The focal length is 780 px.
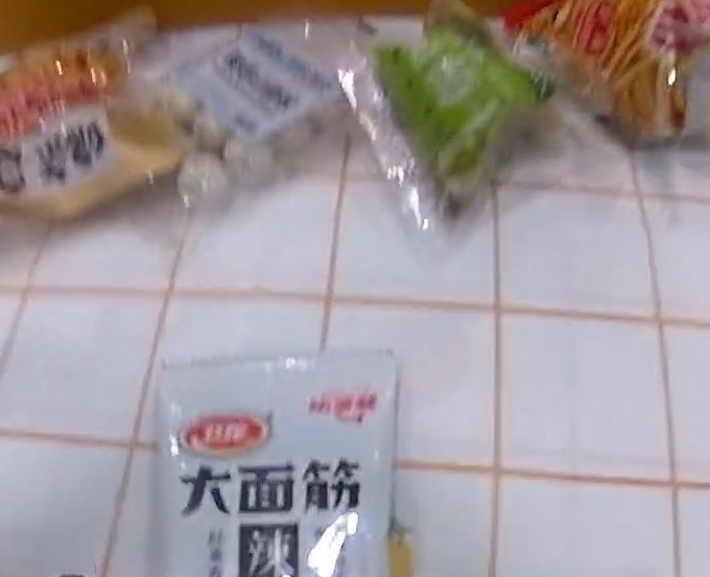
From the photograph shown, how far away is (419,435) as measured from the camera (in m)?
0.20

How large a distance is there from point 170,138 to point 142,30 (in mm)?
81

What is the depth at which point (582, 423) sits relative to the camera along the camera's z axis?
0.20 meters

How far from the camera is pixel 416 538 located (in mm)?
183

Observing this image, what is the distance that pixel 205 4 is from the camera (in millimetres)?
296

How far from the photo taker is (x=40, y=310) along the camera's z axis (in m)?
0.23

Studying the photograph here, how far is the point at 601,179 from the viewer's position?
247mm

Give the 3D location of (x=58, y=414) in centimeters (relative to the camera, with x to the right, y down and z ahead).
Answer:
(-8.3, 3.4, 20.7)

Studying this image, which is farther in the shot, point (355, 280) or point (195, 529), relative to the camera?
point (355, 280)

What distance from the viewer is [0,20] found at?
0.970 ft

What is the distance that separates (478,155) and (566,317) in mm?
51

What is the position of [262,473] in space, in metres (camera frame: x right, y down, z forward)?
(-0.022, 0.043, 0.181)

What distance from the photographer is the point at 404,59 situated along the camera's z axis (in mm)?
221

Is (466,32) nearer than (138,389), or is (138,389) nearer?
(138,389)

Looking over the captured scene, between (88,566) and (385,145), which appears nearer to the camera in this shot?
(88,566)

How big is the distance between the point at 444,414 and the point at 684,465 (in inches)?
2.60

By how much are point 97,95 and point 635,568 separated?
8.46 inches

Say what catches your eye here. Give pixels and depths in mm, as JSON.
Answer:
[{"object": "flat silver snack packet", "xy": [279, 542], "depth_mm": 170}]
